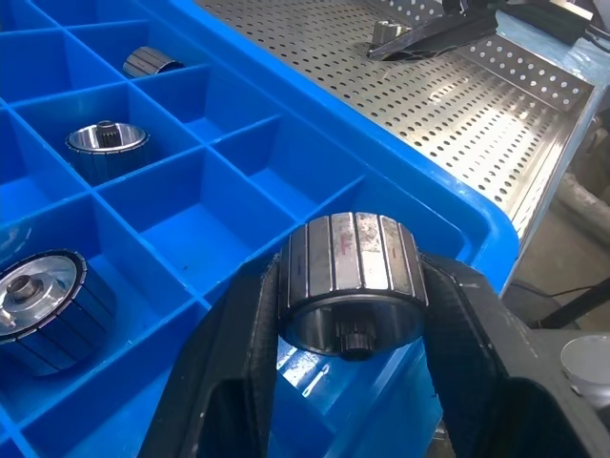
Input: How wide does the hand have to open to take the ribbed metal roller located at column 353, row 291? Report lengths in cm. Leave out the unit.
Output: 3.2
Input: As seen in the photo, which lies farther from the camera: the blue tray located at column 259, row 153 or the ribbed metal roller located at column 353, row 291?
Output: blue tray
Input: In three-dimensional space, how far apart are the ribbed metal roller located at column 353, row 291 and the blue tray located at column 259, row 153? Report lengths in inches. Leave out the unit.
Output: 5.5
